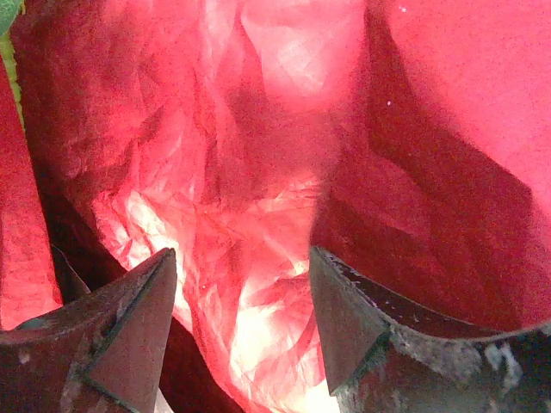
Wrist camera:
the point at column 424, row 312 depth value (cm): 8.4
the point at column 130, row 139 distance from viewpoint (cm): 16.1
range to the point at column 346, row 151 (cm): 13.1
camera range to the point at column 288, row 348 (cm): 17.1
